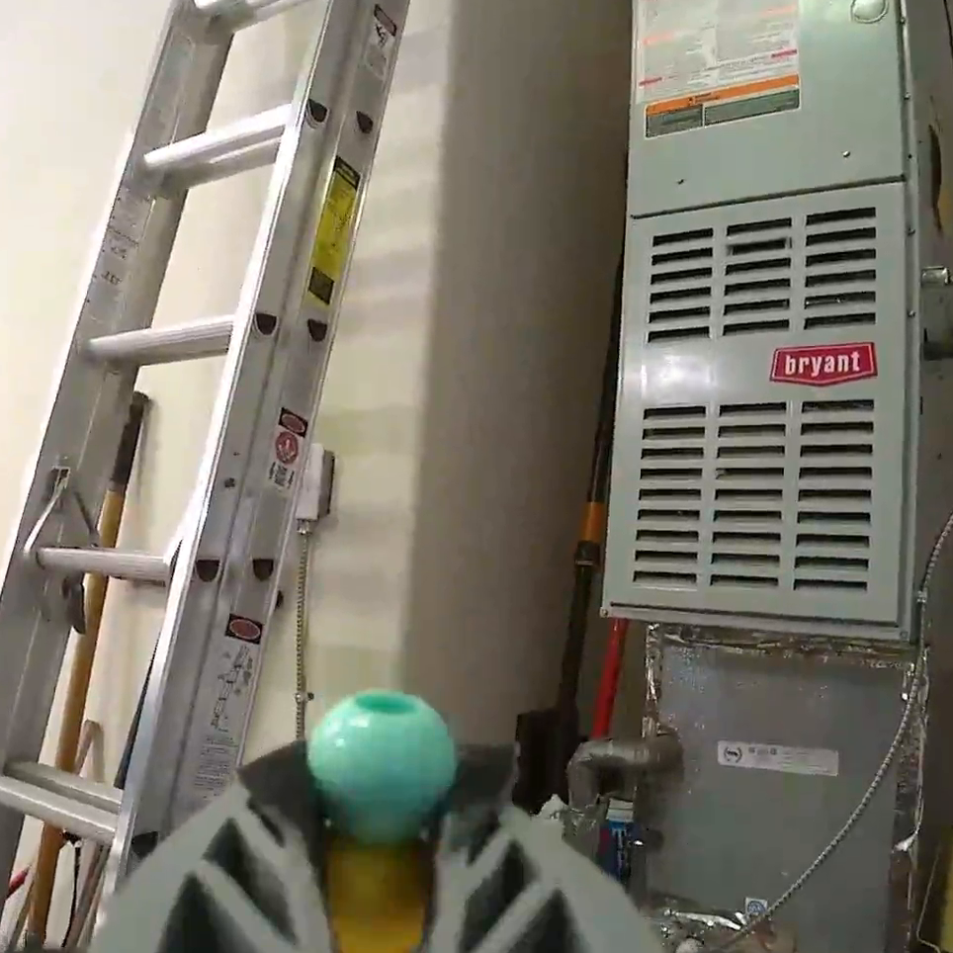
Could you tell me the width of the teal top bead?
15 millimetres wide.
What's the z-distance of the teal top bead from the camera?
Estimated at 97 millimetres.
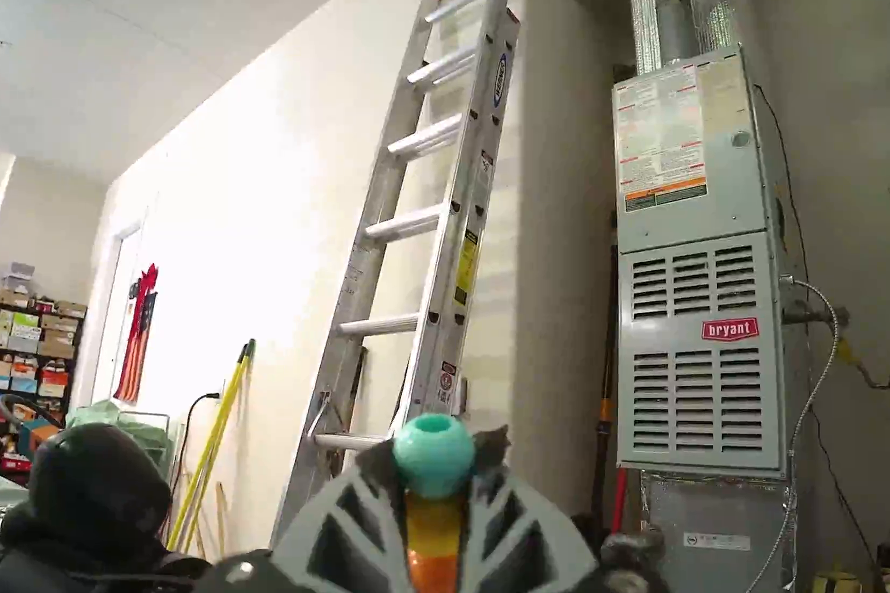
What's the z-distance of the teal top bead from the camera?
Estimated at 97 millimetres.
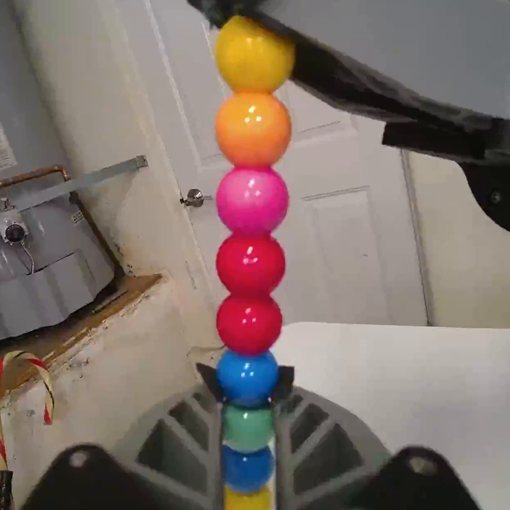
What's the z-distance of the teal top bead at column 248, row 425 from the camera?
Estimated at 119 millimetres.
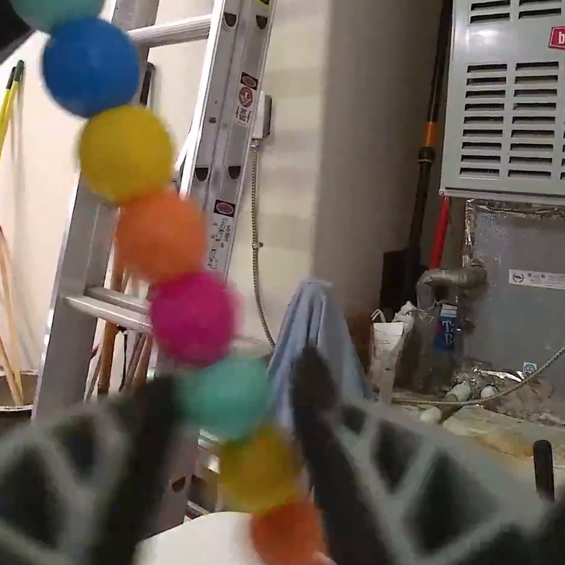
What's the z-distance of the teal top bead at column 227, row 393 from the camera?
Estimated at 102 millimetres.
